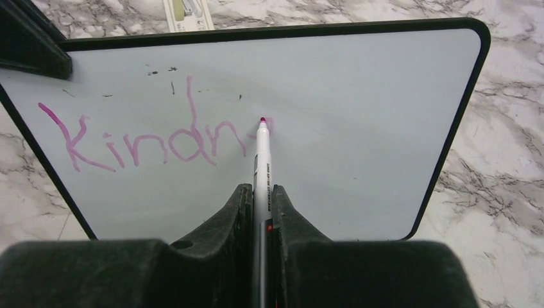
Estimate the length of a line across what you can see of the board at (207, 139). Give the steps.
True size ~ 29.9 cm
Edge pixels: (32, 148), (457, 127)
Apparent size = sqrt((457 - 32)**2 + (148 - 127)**2) = 426 px
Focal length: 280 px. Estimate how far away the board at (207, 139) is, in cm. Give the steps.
Distance = focal length * true size / apparent size = 280 * 29.9 / 426 = 19.7 cm
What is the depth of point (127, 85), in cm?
16.6
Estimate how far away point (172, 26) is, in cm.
33.9
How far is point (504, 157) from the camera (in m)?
0.351
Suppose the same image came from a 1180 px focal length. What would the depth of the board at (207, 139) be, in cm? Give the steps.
Distance = focal length * true size / apparent size = 1180 * 29.9 / 426 = 82.8 cm
